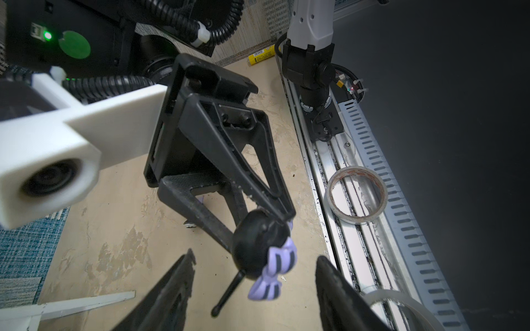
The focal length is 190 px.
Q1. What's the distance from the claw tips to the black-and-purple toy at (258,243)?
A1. ~1.3 centimetres

